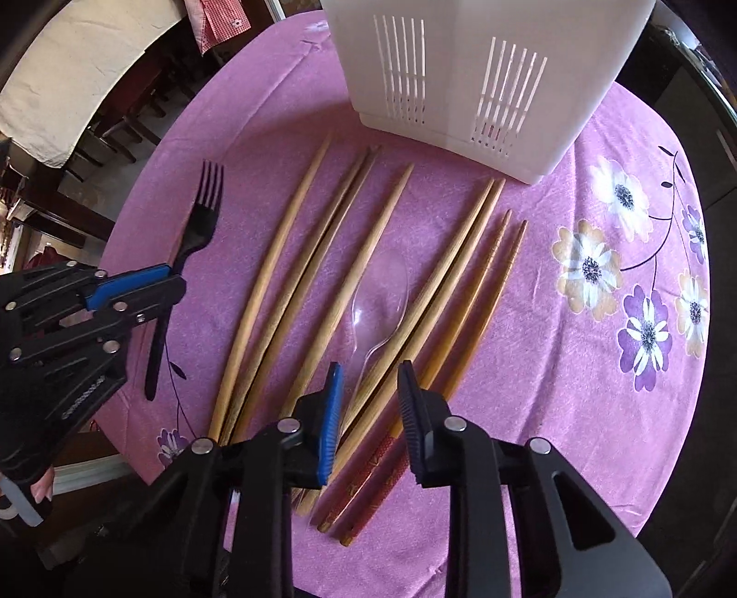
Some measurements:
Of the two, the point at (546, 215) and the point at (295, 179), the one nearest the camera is the point at (546, 215).
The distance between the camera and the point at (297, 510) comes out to 137 mm.
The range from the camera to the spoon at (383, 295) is 153 mm.
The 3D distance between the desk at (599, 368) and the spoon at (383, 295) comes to 144 mm.
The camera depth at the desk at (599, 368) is 127 mm.
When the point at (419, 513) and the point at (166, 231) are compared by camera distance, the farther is the point at (166, 231).
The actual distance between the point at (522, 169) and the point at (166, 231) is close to 266 mm.
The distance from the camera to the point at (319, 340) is 150 mm.
